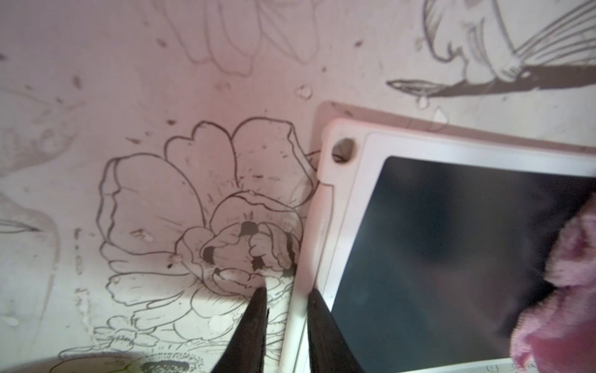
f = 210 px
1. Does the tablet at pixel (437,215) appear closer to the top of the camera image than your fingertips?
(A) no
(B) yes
B
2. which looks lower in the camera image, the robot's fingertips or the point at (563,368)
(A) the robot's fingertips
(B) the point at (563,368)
B
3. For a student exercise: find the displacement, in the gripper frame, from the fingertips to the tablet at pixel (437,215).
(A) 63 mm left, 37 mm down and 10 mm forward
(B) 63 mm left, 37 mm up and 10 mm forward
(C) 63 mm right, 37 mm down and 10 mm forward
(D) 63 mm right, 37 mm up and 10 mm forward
D
